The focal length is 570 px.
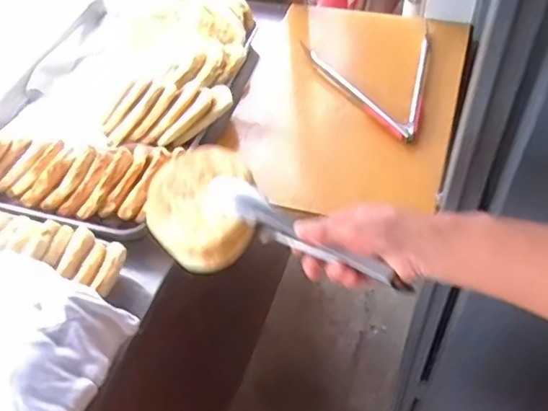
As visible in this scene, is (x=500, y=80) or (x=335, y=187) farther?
(x=335, y=187)

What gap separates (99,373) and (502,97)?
23.11 inches

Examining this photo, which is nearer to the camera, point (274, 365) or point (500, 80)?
point (500, 80)

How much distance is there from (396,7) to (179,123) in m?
1.756

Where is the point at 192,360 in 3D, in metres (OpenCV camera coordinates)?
(-0.222, 0.426, 1.571)

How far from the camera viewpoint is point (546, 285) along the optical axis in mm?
482

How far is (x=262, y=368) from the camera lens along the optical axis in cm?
162.5

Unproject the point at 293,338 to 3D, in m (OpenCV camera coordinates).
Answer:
(0.056, 0.393, 1.693)

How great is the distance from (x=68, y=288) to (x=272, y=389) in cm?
100.7

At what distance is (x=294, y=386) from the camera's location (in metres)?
1.608

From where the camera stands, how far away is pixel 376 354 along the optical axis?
1.682 metres

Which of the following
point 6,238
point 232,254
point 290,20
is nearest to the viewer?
point 232,254

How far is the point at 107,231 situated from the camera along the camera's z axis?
2.906 ft

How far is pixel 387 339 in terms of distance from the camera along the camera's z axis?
66.47 inches

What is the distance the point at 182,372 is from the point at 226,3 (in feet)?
3.104

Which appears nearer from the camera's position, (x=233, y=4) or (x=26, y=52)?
(x=233, y=4)

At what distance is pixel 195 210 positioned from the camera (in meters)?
0.645

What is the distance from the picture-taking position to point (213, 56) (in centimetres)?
112.2

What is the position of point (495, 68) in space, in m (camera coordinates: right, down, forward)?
(0.265, -0.165, 0.687)

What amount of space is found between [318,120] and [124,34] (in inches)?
20.65

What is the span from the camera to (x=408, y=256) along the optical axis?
21.06 inches

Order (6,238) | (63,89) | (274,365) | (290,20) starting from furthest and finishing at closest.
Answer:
(274,365) > (290,20) > (63,89) > (6,238)

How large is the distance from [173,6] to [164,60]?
0.141m
